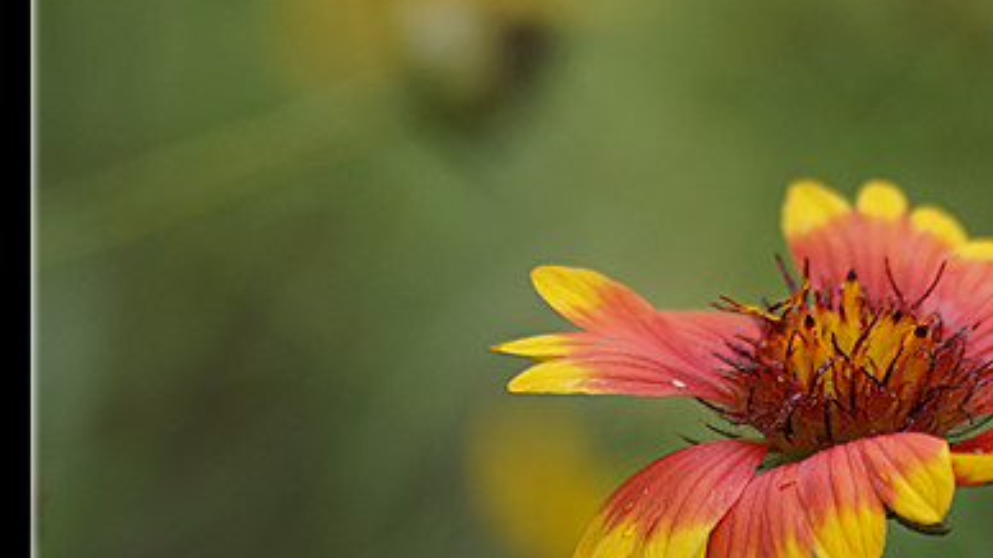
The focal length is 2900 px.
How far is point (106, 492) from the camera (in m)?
0.409
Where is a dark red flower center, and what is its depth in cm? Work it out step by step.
Position in the image: (848, 372)
Edge pixels: (733, 374), (981, 369)
Size in pixels = √((981 − 733)² + (374 − 369)²) = 248 px
Actual size ≈ 2.0 cm
Distance from the camera = focal length × actual size ÷ size in pixels = 2900 × 2.0 ÷ 248 = 23.4 cm
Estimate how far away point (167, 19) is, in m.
0.479
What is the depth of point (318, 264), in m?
0.459
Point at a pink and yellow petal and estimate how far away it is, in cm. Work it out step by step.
Position in the image: (623, 341)
Edge pixels: (500, 346), (735, 349)
Size in pixels = √((735 − 500)² + (349 − 346)²) = 235 px
Actual size ≈ 1.9 cm
Distance from the camera = focal length × actual size ÷ size in pixels = 2900 × 1.9 ÷ 235 = 23.4 cm
